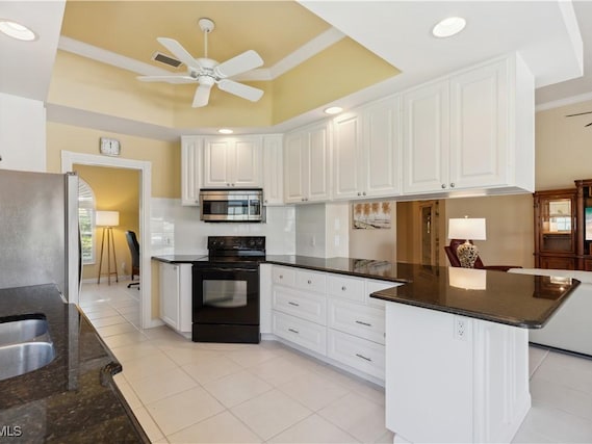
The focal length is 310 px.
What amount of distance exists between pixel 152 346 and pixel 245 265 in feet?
4.22

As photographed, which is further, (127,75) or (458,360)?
(127,75)

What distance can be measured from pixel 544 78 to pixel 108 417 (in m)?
3.19

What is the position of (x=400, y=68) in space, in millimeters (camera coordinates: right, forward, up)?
(731, 2248, 1088)

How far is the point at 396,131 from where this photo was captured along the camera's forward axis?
2608mm

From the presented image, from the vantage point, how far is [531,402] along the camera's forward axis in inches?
88.3

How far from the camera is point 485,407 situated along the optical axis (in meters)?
1.51

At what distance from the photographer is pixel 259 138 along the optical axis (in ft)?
12.1

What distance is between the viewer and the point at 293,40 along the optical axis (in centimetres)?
283

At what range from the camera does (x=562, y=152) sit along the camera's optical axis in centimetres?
482

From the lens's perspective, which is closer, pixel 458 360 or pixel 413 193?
pixel 458 360

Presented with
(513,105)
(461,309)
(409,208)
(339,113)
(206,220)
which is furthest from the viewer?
(409,208)

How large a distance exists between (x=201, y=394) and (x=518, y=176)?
2703mm

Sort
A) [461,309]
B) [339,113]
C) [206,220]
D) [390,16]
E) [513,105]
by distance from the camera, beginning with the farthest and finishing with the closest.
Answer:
[206,220] → [339,113] → [513,105] → [390,16] → [461,309]

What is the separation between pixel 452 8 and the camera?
1.66 m

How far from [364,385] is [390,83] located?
2366 millimetres

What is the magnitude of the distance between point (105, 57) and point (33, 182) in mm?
1727

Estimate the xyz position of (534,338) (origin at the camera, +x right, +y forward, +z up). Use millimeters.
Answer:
(2405, 3280, -1180)

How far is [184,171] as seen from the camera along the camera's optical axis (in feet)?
12.3

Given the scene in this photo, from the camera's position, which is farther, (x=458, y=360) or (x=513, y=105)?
(x=513, y=105)

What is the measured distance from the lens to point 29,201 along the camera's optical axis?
6.43 feet

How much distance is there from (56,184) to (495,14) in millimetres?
2823

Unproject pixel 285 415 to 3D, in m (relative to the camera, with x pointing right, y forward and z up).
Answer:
(-0.07, 2.07, -1.28)
